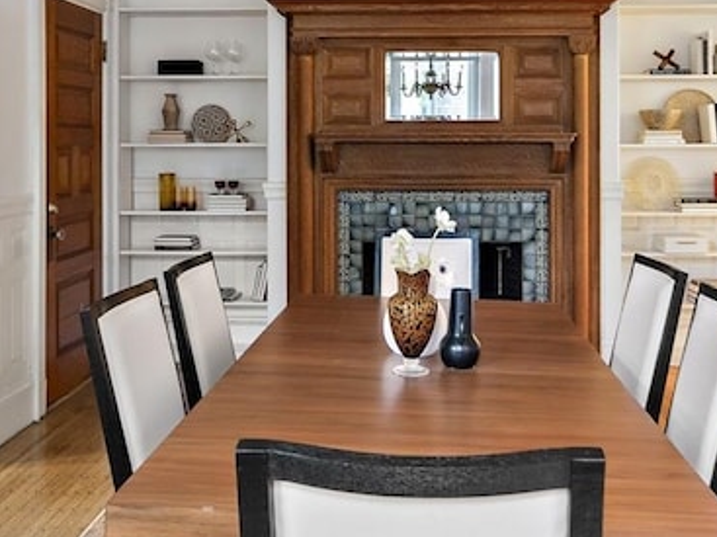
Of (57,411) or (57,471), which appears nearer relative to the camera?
(57,471)

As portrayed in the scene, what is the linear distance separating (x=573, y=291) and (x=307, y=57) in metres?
1.93

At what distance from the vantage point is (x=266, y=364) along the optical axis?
7.94 ft

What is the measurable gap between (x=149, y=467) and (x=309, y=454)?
599 millimetres

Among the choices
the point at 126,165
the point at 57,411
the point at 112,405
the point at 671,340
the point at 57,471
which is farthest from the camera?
the point at 126,165

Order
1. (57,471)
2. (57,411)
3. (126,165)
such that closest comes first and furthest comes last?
1. (57,471)
2. (57,411)
3. (126,165)

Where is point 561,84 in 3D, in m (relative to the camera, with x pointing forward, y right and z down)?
(5.24, 1.10, -1.00)

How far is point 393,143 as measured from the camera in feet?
17.6

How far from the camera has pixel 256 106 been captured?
601cm

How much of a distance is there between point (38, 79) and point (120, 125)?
4.12 ft

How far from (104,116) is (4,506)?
2767 mm

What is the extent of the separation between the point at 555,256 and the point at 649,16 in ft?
5.33

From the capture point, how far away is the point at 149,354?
2256 mm

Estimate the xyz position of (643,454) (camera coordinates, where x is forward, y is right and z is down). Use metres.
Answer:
(1.63, 0.48, 0.31)

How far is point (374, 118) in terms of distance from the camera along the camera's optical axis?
17.4ft

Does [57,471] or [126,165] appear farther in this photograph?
[126,165]

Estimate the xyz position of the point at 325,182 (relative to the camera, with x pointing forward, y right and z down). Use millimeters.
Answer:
(5393, -181, -475)

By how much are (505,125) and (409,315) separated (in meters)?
3.14

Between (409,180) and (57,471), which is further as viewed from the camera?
(409,180)

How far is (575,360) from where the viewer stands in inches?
96.8

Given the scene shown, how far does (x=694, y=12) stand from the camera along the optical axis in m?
5.66

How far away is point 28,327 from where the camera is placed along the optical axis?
183 inches

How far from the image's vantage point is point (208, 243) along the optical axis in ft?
20.1
